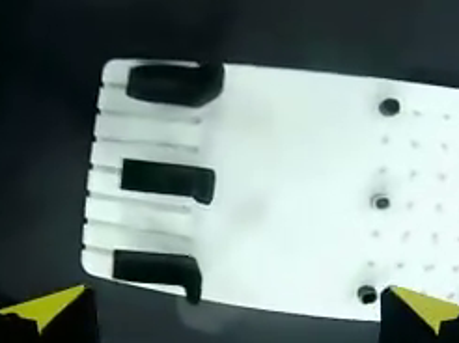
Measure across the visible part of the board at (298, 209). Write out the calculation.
Real size ≈ 15.8 cm
Opposite edges: (287, 312), (313, 71)
Size in pixels = √((313 - 287)² + (312 - 71)²) = 242 px
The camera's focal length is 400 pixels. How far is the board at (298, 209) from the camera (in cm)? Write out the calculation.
Distance = focal length · real size / size in pixels = 400 · 15.8 / 242 = 26.1 cm
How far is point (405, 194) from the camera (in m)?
0.24
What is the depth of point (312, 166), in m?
0.25
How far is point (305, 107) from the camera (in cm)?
24.9
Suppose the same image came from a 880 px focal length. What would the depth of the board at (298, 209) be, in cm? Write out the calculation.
Distance = focal length · real size / size in pixels = 880 · 15.8 / 242 = 57.5 cm
